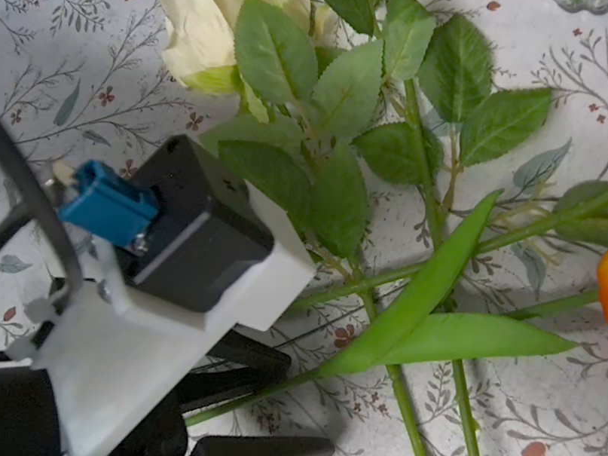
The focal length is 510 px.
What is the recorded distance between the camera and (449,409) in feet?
0.71

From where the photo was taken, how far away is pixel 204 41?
29.8cm

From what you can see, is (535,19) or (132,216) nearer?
(132,216)

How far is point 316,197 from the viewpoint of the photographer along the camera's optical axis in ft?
0.85

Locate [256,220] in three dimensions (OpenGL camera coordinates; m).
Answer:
(-0.012, 0.001, -0.147)

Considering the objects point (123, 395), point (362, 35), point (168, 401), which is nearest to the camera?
point (123, 395)

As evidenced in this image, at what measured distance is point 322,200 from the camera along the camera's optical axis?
0.26 meters

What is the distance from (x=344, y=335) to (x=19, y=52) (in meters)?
0.36

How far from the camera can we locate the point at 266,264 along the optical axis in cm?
14.4

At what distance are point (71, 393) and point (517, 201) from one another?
19.1cm

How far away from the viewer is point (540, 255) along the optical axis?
0.712 ft

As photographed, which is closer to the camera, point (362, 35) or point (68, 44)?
point (362, 35)

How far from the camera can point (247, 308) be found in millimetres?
150

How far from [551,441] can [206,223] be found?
6.35 inches

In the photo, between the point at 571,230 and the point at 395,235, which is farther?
the point at 395,235

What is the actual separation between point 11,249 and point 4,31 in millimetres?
182

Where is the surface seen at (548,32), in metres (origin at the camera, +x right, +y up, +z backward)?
(0.124, 0.092, -0.249)

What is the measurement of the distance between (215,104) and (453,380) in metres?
0.22

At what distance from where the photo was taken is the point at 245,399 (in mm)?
267

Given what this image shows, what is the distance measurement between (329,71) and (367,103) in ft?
0.09

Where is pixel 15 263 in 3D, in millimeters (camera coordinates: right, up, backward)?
(-188, -26, -394)

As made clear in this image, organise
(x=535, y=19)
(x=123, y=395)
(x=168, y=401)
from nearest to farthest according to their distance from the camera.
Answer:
(x=123, y=395) < (x=168, y=401) < (x=535, y=19)

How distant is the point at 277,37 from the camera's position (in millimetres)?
294
